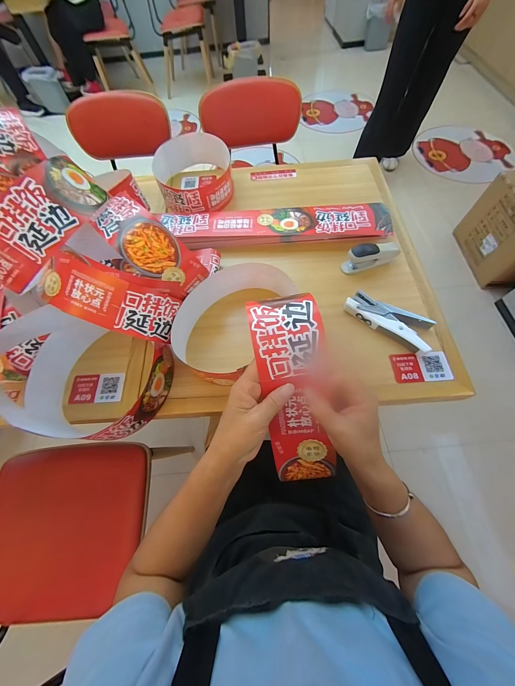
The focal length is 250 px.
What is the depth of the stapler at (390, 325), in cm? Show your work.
Endpoints: (345, 310), (429, 345)
Actual size ≈ 18.1 cm
Apparent size = √((429 − 345)² + (345 − 310)²) = 91 px
Distance from the camera = focal length × actual size ÷ apparent size = 250 × 18.1 ÷ 91 = 49.7 cm
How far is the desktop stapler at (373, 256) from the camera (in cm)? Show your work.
Endpoints: (340, 266), (399, 248)
Actual size ≈ 13.5 cm
Apparent size = √((399 − 340)² + (266 − 248)²) = 62 px
Distance from the camera = focal length × actual size ÷ apparent size = 250 × 13.5 ÷ 62 = 54.4 cm
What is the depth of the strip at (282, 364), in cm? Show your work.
Endpoints: (280, 298), (309, 479)
Actual size ≈ 23.2 cm
Apparent size = √((309 − 280)² + (479 − 298)²) = 183 px
Distance from the camera = focal length × actual size ÷ apparent size = 250 × 23.2 ÷ 183 = 31.7 cm
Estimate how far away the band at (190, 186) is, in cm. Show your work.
Endpoints: (192, 132), (192, 214)
Actual size ≈ 21.8 cm
Apparent size = 214 − 132 = 82 px
Distance from the camera = focal length × actual size ÷ apparent size = 250 × 21.8 ÷ 82 = 66.5 cm
